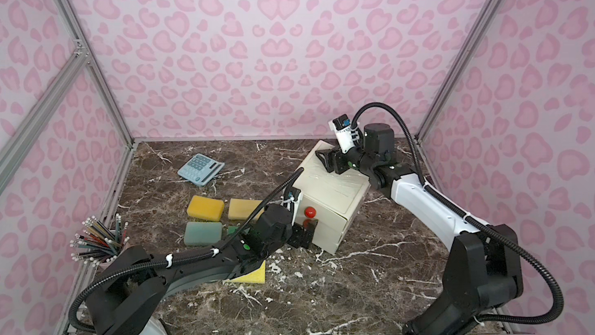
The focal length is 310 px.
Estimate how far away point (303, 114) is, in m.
1.192
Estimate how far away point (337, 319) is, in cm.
81.0
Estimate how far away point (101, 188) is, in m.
1.095
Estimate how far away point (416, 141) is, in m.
1.253
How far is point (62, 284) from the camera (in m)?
0.874
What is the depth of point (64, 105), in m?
0.892
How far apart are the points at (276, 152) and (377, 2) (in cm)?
59.2
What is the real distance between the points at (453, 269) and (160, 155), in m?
1.011
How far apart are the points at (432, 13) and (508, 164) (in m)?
0.484
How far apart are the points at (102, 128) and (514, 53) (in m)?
1.291
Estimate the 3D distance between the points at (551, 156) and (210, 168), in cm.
95.2
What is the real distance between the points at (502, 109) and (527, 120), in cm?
9.4
